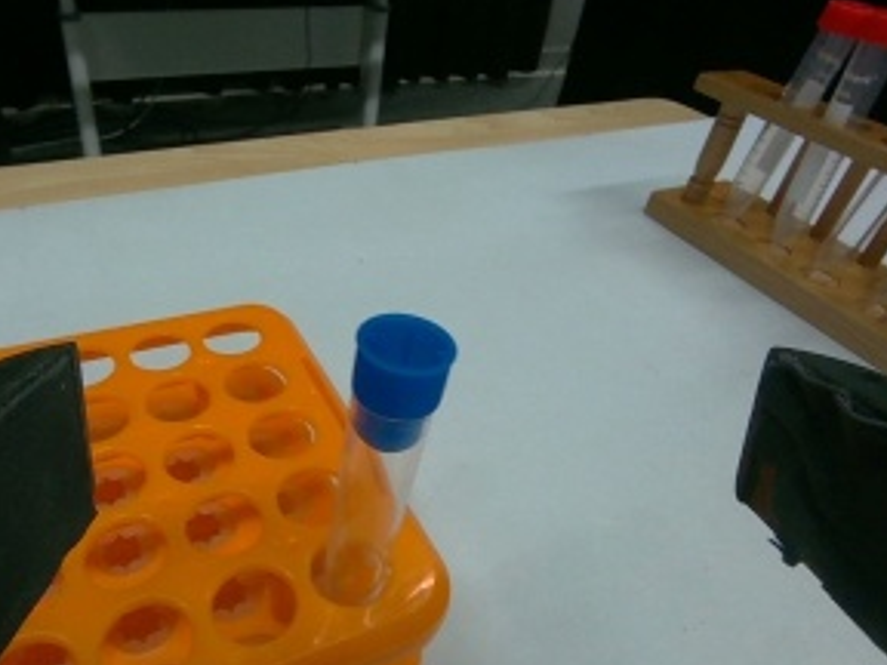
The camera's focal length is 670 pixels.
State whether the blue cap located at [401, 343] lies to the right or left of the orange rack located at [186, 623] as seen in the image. right
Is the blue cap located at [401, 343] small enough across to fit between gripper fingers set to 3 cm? yes
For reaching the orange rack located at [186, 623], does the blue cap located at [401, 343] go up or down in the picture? down
